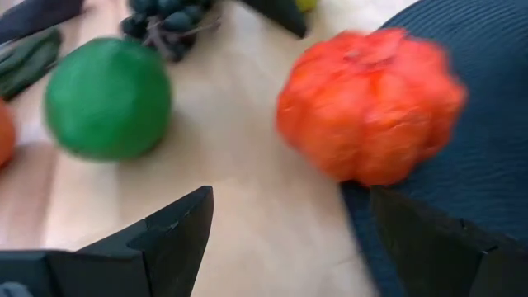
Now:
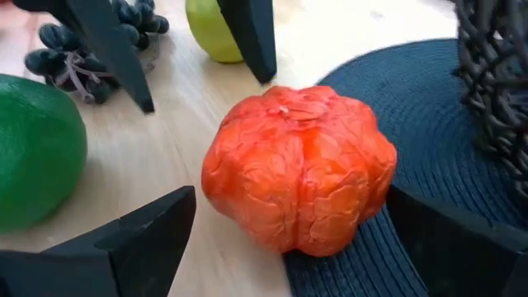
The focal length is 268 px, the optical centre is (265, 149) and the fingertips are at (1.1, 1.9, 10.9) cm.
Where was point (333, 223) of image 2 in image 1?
[390, 156]
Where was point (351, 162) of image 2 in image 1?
[412, 101]
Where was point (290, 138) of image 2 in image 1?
[357, 79]
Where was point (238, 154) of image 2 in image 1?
[308, 93]
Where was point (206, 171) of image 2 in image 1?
[280, 108]
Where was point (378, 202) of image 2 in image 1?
[439, 139]
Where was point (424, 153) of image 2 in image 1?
[495, 94]
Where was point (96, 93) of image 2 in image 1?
[177, 52]
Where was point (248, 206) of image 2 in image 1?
[315, 139]
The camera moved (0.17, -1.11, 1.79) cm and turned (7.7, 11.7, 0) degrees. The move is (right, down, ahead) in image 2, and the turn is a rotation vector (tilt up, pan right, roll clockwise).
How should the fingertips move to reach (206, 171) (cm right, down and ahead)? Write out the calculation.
Same point in image 1: (280, 108)
Lens distortion: small
With the camera's turn undone = (280, 108) rotated by (-7.7, -11.7, 0) degrees = (225, 144)
Parallax in y = 144 − 171 = -27 px
Pixels from centre = 144 − 149 = -5 px
Depth = (focal length × move down − pixels from centre × move ahead) ÷ parallax = (268 × (-1.11) − (-5) × 1.79) ÷ (-27) = (-297.48 − (-8.95)) ÷ (-27) = -288.53 ÷ (-27) = 10.7 cm
Right of the camera = (x − centre x) × depth ÷ focal length = (206 − 265) × 10.7 ÷ 268 = -2.4 cm
Down from the camera = (y − centre y) × depth ÷ focal length = (171 − 149) × 10.7 ÷ 268 = 0.9 cm
From the fingertips = (right, down, depth) − fingertips = (-2.4, 0.9, 10.7) − (1.1, 1.9, 10.9) = (-3.5, -1.0, -0.2) cm
If I closed now, would that point be between the fingertips? maybe
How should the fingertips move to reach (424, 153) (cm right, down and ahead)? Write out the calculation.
Same point in image 1: (495, 94)
Lens distortion: small
With the camera's turn undone = (495, 94) rotated by (-7.7, -11.7, 0) degrees = (410, 136)
Parallax in y = 136 − 153 = -17 px
Pixels from centre = 136 − 149 = -13 px
Depth = (focal length × move down − pixels from centre × move ahead) ÷ parallax = (268 × (-1.11) − (-13) × 1.79) ÷ (-17) = (-297.48 − (-23.27)) ÷ (-17) = -274.21 ÷ (-17) = 16.1 cm
Right of the camera ≈ 9.7 cm
Down from the camera ≈ 0.2 cm
From the fingertips = (right, down, depth) − fingertips = (9.7, 0.2, 16.1) − (1.1, 1.9, 10.9) = (8.6, -1.7, 5.2) cm
If I closed now, would that point be between the fingertips? no
